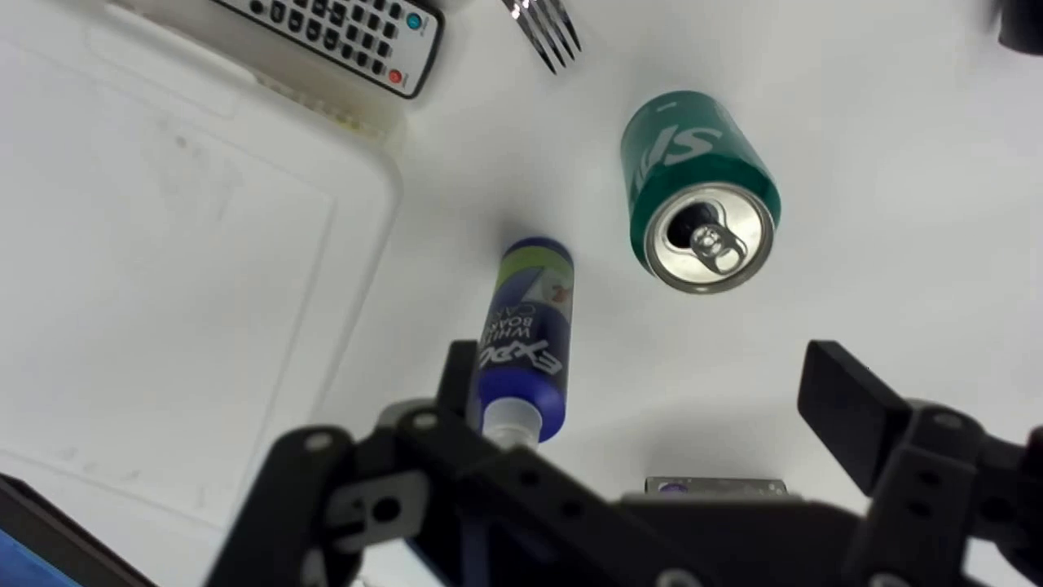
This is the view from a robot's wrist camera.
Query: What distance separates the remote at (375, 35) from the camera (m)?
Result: 0.314 meters.
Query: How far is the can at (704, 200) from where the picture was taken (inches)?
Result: 9.7 inches, roughly.
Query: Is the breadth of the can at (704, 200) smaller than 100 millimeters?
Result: yes
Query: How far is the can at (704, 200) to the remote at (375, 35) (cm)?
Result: I'd say 19.4 centimeters.
